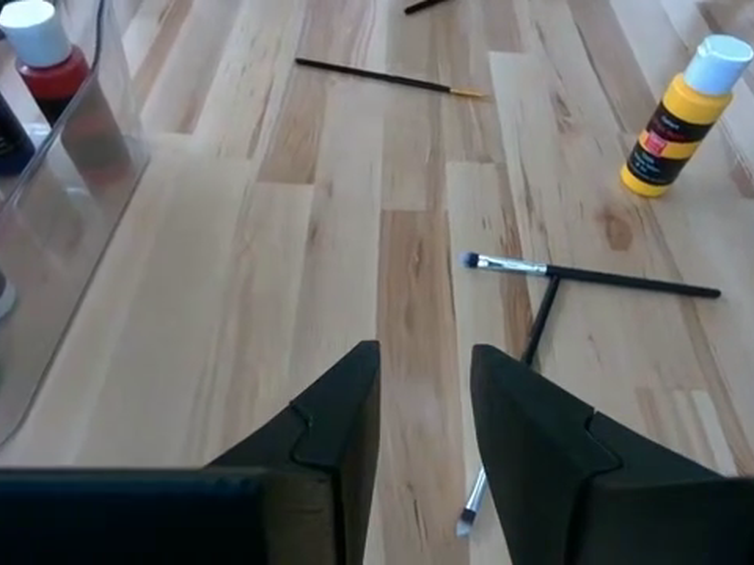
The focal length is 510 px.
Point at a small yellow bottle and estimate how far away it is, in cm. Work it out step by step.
Position in the image: (698, 96)
Edge pixels: (664, 98), (707, 129)
Apparent size = sqrt((707 - 664)^2 + (129 - 98)^2) = 53 px
Actual size: about 3.1 cm
Depth = focal length * actual size / apparent size = 510 * 3.1 / 53 = 29.8 cm
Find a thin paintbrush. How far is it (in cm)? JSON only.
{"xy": [393, 79], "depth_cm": 40.5}
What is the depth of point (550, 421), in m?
0.071
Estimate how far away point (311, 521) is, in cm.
4.5
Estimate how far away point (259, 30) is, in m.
0.440
